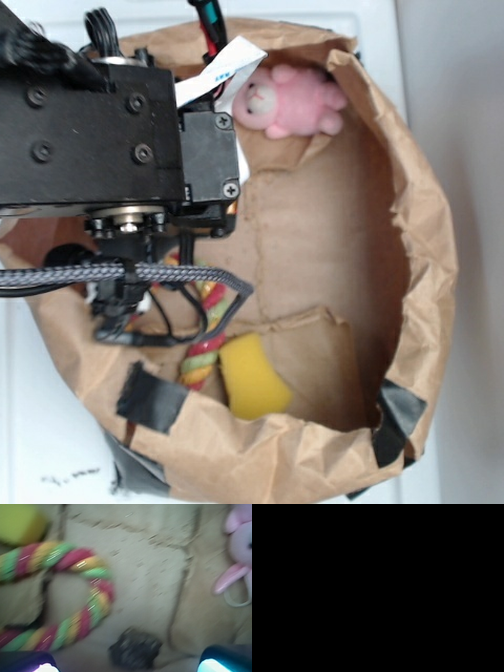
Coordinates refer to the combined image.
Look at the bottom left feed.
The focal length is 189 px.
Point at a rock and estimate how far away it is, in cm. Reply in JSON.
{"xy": [134, 649], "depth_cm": 14.8}
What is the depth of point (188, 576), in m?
0.150
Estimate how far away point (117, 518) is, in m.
0.155
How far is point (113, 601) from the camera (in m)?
0.161
